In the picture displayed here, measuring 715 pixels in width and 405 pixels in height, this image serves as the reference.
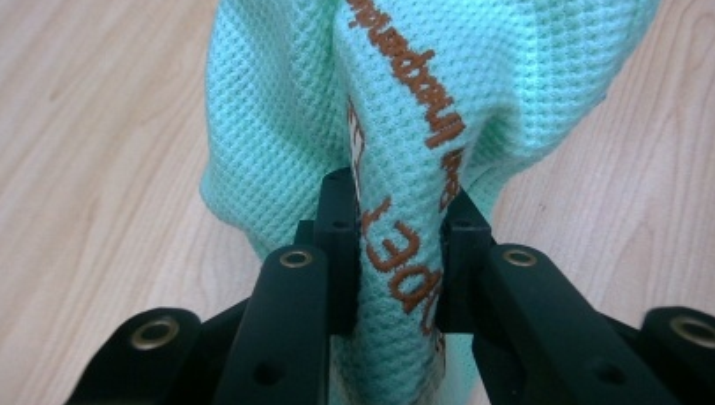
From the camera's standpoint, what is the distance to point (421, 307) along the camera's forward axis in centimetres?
8.0

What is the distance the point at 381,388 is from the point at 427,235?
0.116ft

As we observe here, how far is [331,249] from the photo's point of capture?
8.1 cm

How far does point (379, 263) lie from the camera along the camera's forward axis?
0.079 metres

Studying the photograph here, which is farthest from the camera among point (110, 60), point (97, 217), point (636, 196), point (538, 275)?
point (110, 60)

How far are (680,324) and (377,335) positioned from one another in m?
0.052

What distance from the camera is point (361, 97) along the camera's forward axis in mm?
77

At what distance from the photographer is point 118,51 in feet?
0.712

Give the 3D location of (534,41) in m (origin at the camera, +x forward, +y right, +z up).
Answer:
(0.082, 0.038, 0.035)

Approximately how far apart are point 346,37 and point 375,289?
0.052 meters

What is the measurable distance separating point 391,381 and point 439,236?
3.3 centimetres

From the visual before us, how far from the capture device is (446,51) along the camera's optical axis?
0.075 meters

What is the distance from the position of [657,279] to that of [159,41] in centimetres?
26.5

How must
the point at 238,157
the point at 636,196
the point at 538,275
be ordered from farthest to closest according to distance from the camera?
the point at 636,196
the point at 238,157
the point at 538,275

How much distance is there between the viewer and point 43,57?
0.735 feet

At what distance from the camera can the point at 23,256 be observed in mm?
185

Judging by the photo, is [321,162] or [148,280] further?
[148,280]

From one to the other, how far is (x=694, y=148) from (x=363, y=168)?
6.23 inches

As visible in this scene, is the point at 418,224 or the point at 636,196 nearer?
the point at 418,224

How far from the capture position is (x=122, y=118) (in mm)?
202

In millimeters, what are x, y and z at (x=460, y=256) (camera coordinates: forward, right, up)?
(81, 22, -11)

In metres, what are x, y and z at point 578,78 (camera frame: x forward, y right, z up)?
(0.081, 0.047, 0.026)
